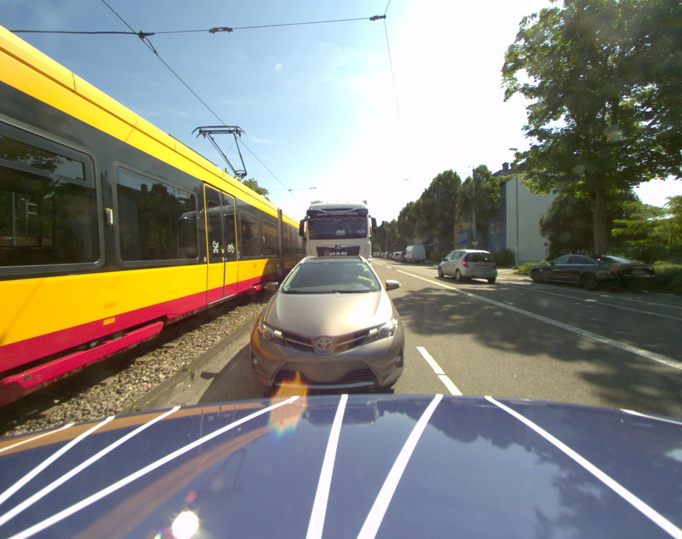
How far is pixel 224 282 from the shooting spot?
20.7 ft

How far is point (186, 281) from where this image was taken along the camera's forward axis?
480 centimetres

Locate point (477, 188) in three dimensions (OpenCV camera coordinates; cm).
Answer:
(1476, -871, 2940)

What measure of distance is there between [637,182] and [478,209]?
58.0 ft

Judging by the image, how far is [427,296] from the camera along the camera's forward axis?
9.90m

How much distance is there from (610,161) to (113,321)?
18.2 metres

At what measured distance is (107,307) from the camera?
3253 mm

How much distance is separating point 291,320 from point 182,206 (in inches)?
127

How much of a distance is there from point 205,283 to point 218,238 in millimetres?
986

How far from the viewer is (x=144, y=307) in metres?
3.86

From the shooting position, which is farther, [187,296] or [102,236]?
[102,236]

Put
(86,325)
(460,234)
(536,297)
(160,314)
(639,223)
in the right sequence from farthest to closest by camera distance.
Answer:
(460,234) > (639,223) > (536,297) > (160,314) > (86,325)

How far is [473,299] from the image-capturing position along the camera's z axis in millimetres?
9092

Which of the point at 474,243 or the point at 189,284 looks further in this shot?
the point at 474,243

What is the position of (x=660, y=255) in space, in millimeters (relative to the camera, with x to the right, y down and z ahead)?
(16537, -755, 14168)

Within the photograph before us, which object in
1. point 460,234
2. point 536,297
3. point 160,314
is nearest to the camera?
point 160,314

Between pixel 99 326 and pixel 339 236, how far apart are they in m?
7.64

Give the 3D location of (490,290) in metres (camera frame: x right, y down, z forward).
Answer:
(6.17, 0.84, 11.50)

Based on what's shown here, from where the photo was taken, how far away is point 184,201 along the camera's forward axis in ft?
15.6

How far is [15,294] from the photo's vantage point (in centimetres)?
236

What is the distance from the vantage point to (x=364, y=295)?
4.85 meters

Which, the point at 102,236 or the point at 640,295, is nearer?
the point at 102,236

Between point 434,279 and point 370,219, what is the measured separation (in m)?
7.05
